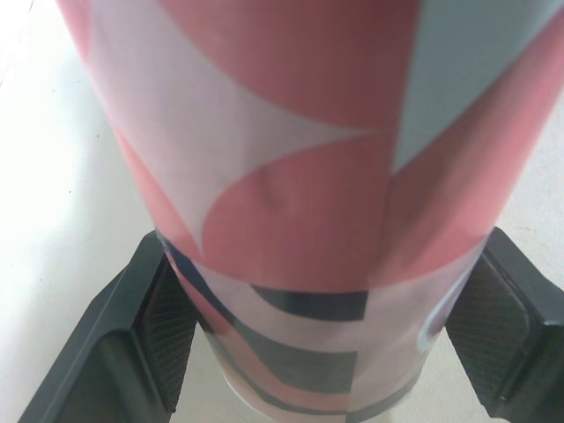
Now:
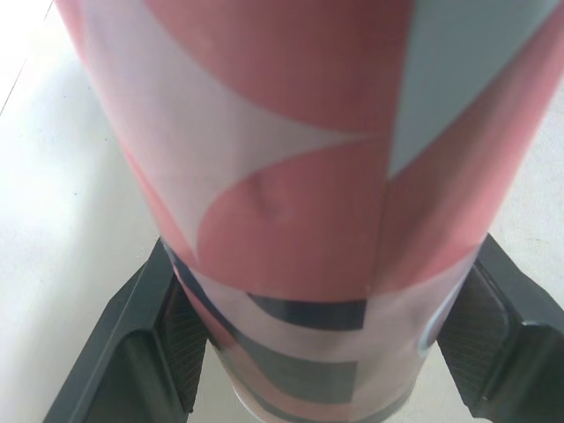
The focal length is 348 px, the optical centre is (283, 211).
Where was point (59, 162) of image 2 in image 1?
[52, 159]
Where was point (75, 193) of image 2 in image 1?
[70, 191]
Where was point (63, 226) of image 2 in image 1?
[59, 224]
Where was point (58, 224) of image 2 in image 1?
[54, 222]
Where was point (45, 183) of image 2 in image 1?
[39, 181]
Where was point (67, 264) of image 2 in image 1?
[65, 263]
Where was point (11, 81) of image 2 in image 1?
out of view
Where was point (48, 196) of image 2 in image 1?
[42, 195]
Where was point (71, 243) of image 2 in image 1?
[68, 242]
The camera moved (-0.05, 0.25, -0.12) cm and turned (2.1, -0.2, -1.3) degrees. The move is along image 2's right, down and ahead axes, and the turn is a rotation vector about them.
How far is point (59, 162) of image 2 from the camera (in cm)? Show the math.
Match in image 1: (52, 159)
Lens distortion: small
With the camera's turn undone = (52, 159) rotated by (-2.1, 0.2, 1.3) degrees = (56, 167)
Parallax in y = 167 − 162 = 5 px, too small to triangulate
Depth by eye ≈ 15.4 cm
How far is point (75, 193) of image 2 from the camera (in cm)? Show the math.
Match in image 1: (70, 191)
Lens distortion: small
With the camera's turn undone = (70, 191) rotated by (-2.1, 0.2, 1.3) degrees = (72, 199)
Parallax in y = 199 − 193 = 6 px, too small to triangulate
Depth by eye ≈ 14.4 cm
